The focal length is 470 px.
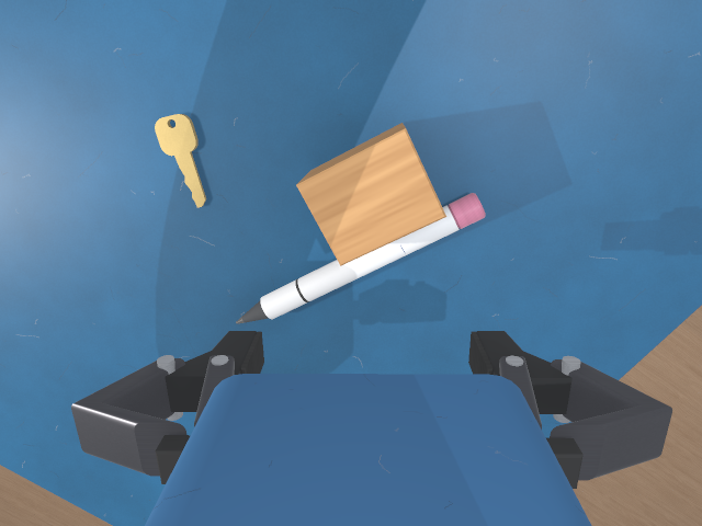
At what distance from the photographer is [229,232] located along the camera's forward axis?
24.3cm

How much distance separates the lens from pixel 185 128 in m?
0.224

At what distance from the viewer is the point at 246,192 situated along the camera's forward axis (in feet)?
0.772

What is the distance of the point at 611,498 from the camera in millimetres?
1346

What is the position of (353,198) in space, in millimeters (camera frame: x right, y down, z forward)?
(1, -26, 191)

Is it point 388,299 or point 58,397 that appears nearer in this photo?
point 388,299

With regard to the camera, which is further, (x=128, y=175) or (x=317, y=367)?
(x=317, y=367)

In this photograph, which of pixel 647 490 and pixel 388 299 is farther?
pixel 647 490

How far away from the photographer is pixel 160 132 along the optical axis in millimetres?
225

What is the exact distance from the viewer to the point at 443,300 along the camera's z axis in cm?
24.8

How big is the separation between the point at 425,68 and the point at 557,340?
15.5 centimetres

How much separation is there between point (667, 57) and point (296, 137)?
0.166 meters

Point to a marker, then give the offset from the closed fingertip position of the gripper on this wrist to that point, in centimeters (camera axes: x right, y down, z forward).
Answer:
(343,274), offset (-0.8, -2.1, 8.0)

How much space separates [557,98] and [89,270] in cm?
25.1

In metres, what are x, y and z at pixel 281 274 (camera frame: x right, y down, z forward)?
(-0.037, 0.006, 0.249)

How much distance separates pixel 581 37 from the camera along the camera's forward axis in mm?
202

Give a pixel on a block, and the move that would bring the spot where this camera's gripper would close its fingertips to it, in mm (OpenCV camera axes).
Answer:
[371,195], offset (3, -54, 38)

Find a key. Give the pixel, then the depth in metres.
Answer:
[182,150], 0.227 metres

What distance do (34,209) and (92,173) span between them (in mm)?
40

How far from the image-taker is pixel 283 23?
0.208m
